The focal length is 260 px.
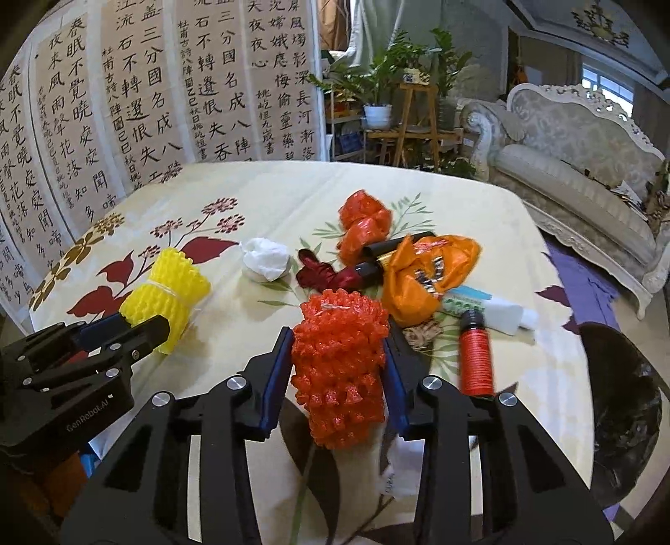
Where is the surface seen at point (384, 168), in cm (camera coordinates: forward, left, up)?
(42.4, -8.5, 18.0)

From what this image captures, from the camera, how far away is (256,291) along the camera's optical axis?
220mm

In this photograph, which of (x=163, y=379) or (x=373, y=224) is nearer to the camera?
(x=163, y=379)

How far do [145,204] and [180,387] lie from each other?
412mm

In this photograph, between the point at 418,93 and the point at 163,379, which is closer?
the point at 163,379

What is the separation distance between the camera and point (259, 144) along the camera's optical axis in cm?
100.9

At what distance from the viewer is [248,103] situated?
34.12 inches

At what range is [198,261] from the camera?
0.255 metres

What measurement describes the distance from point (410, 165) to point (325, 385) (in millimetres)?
1582

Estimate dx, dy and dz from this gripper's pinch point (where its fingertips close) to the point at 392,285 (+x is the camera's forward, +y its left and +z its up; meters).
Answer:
(0.040, -0.036, 0.027)

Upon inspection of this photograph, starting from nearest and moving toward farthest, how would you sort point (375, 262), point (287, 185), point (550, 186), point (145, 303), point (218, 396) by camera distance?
1. point (218, 396)
2. point (145, 303)
3. point (375, 262)
4. point (287, 185)
5. point (550, 186)

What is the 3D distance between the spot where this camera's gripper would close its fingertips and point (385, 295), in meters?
0.058

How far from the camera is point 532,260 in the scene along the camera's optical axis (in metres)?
0.230

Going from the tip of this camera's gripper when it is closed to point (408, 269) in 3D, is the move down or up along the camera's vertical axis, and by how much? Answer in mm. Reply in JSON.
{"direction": "up", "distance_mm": 38}

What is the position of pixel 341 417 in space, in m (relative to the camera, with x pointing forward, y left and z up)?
(0.097, -0.002, -0.062)

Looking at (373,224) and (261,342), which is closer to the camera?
(261,342)

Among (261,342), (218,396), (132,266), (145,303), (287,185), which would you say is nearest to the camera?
(218,396)

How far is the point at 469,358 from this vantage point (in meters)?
0.144

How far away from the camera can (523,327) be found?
16.4 cm

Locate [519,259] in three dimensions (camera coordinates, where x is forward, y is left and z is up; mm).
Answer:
(233, -203, 13)

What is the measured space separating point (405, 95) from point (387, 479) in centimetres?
145.1

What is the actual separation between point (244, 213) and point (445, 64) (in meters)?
1.433

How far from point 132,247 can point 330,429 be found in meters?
0.365

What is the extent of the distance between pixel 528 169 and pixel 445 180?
1317 millimetres

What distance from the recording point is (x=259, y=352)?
0.175m

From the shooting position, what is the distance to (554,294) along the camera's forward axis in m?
0.191

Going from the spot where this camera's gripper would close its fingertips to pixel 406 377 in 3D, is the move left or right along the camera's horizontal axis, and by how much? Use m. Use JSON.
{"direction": "right", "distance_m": 0.023}
